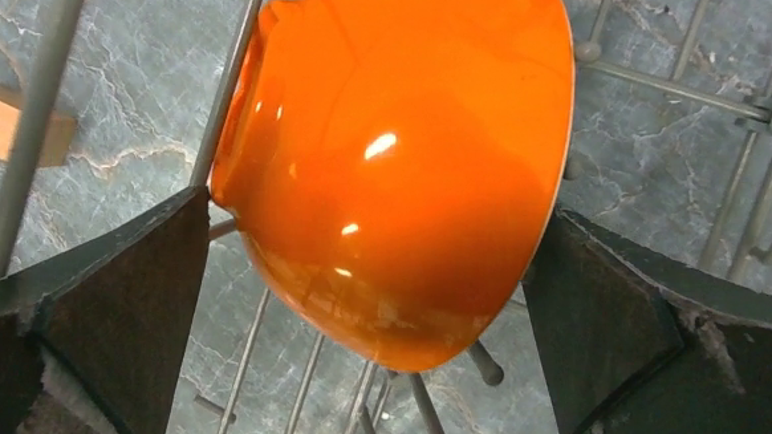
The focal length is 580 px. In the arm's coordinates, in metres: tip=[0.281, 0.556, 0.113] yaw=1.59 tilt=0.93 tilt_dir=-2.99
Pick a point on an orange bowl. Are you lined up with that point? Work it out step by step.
Orange bowl: at (394, 145)
Going straight down, the gripper lands at: (359, 197)
Offset right in the image ≈ 0.012 m
Offset up in the image ≈ 0.013 m
Image right, in the arm's axes = (cos(yaw), sin(yaw)) = (cos(1.59), sin(1.59)) = (-0.019, 1.000)
Image up, in the arm's axes = (-sin(yaw), cos(yaw)) = (-1.000, -0.019)
Move = offset right * image right + offset up * image up = 0.012 * (-0.019, 1.000) + 0.013 * (-1.000, -0.019) = (-0.013, 0.012) m
Target = tip + move = (0.281, 0.556) + (-0.013, 0.012) = (0.268, 0.568) m
Distance to move = sqrt((-0.013)^2 + 0.012^2) = 0.018 m
Lined up (within 0.02 m)? 0.018 < 0.02, so yes
